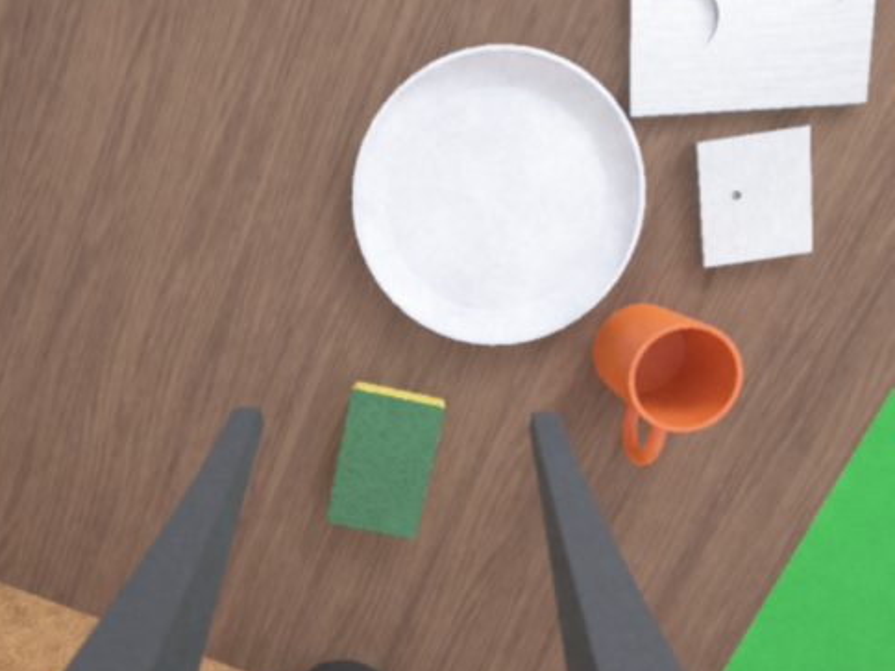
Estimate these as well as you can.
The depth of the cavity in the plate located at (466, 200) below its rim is 1.6 centimeters.
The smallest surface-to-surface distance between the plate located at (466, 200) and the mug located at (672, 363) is 2.1 centimeters.
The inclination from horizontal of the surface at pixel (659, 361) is 0°.
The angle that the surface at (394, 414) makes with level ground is 0°.
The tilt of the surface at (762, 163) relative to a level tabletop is 0°.
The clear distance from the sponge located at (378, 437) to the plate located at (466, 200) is 5.2 centimeters.
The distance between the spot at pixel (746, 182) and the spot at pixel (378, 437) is 31.6 centimeters.
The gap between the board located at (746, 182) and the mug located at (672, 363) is 3.8 centimeters.
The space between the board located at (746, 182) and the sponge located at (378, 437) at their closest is 21.2 centimeters.
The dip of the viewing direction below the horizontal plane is 79°.
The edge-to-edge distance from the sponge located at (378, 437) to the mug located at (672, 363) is 11.8 centimeters.
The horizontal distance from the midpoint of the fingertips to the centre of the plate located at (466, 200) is 8.0 centimeters.
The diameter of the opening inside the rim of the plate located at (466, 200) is 19.6 centimeters.
